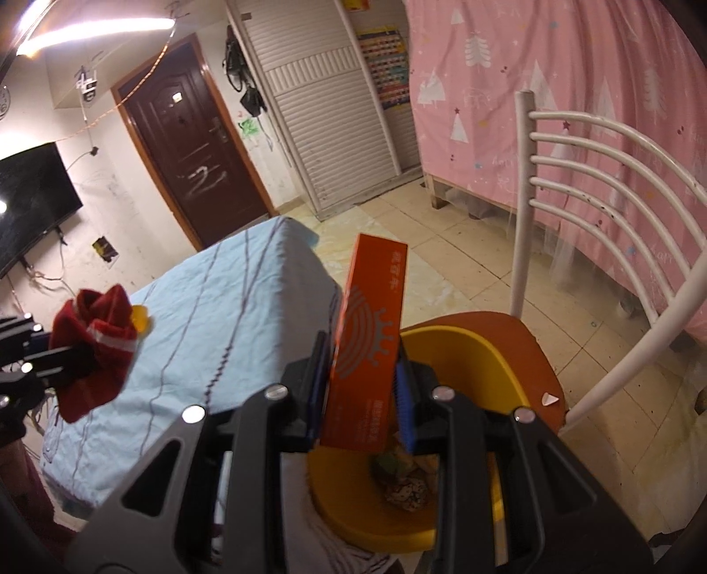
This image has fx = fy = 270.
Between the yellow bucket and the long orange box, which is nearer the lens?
the long orange box
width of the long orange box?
2.4 cm
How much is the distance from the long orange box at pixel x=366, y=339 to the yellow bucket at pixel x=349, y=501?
27.5 cm
